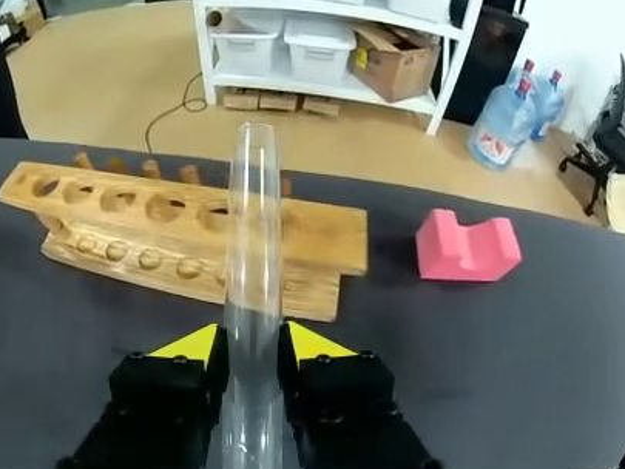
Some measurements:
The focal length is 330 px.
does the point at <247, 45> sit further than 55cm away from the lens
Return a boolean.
true
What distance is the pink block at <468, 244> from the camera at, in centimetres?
roughly 24.5cm
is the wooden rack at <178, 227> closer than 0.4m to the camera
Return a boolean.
true
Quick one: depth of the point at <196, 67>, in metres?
roughly 1.689m
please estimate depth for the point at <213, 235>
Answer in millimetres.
roughly 153mm
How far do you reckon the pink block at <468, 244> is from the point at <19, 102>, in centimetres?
roughly 259.3cm
